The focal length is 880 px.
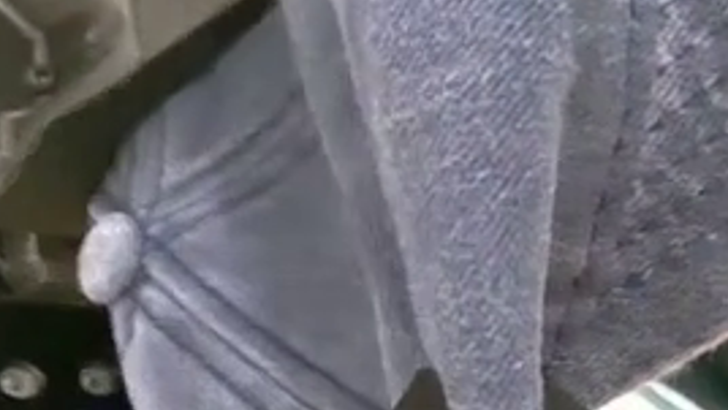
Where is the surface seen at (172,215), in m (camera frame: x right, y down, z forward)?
(-0.032, 0.002, 0.148)

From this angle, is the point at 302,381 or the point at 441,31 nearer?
the point at 441,31

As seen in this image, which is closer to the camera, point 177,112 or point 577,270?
point 577,270

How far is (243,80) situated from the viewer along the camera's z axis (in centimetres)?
14.3

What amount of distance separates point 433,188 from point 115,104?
0.081 metres

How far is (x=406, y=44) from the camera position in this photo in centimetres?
9.1

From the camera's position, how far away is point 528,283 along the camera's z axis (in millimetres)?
87

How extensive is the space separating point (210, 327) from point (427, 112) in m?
0.068

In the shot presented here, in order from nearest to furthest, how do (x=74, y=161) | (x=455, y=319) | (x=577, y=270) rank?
1. (x=455, y=319)
2. (x=577, y=270)
3. (x=74, y=161)

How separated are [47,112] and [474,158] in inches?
3.70

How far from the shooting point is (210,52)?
147mm

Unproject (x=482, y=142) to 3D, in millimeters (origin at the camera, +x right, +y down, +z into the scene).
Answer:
(12, -6, 89)

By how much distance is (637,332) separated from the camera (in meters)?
0.112

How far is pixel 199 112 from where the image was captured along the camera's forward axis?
0.485ft

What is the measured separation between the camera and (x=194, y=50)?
5.77 inches

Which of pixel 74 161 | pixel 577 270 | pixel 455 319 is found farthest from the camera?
pixel 74 161

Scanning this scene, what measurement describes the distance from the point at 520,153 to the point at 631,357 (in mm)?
39

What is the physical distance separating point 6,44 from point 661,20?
113mm

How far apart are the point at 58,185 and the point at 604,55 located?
0.333ft

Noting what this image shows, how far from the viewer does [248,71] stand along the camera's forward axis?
0.468ft

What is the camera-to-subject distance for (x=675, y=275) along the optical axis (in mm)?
111

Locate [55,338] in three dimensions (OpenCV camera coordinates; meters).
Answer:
(-0.066, 0.029, 0.190)
